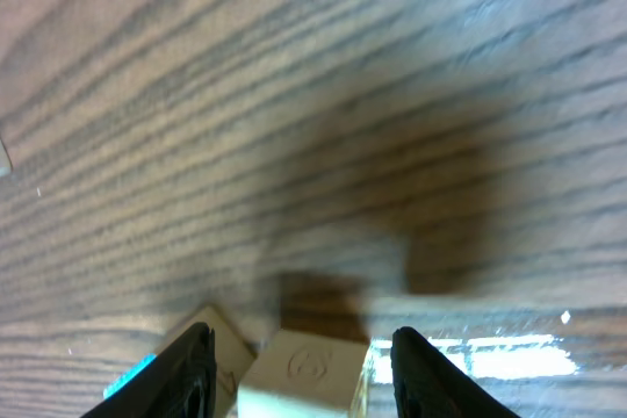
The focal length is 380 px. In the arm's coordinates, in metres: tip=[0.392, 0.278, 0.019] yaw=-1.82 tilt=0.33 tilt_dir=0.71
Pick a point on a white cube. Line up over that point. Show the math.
White cube: at (307, 376)
Where the gripper would land: (334, 298)
Gap right in the image ≈ -0.003 m
Gap up in the image ≈ -0.013 m
Image right, in the arm's axes = (cos(yaw), sin(yaw)) = (cos(-1.82), sin(-1.82)) = (-0.247, -0.969)
Image up, in the arm's axes = (-sin(yaw), cos(yaw)) = (0.969, -0.247)
Move = gap right × image right + gap up × image up = -0.003 × (-0.247, -0.969) + (-0.013) × (0.969, -0.247) = (-0.012, 0.006) m
Goal = tip + move = (0.392, 0.278) + (-0.012, 0.006) = (0.380, 0.284) m
Distance to move = √((-0.012)² + 0.006²) = 0.013 m
Already lined up (within 0.02 m)? 0.013 < 0.02, so yes
